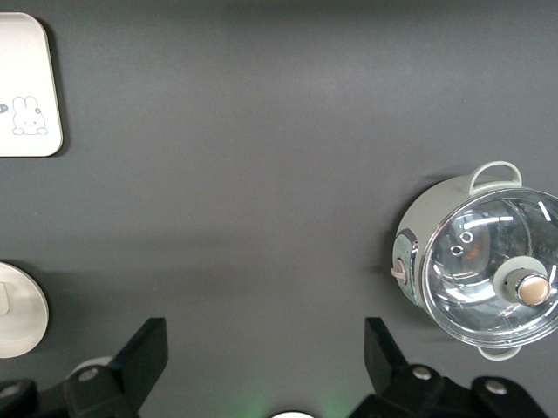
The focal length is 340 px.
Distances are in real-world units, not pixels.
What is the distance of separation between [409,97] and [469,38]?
0.124 m

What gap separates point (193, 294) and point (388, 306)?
36.4cm

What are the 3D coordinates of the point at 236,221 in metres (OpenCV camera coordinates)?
(-0.078, 0.020, 0.596)

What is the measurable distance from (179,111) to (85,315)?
0.432 metres

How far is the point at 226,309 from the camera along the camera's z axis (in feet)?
2.086

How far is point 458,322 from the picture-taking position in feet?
1.604

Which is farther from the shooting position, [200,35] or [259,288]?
[259,288]

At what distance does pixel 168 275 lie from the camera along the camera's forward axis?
62.2cm

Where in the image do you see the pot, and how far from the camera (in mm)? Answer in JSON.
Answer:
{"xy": [484, 267], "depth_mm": 531}

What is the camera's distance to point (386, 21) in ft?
1.701

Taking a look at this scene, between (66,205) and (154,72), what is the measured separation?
0.283 m

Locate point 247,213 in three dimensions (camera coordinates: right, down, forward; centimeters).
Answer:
(-6.0, 0.6, 59.2)

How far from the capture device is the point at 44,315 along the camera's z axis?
2.048 feet

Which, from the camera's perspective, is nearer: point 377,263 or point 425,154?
point 425,154

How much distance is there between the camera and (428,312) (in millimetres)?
486

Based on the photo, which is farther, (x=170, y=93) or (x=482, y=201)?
(x=170, y=93)

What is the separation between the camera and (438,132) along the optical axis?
1.821 feet

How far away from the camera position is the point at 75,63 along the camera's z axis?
0.539m
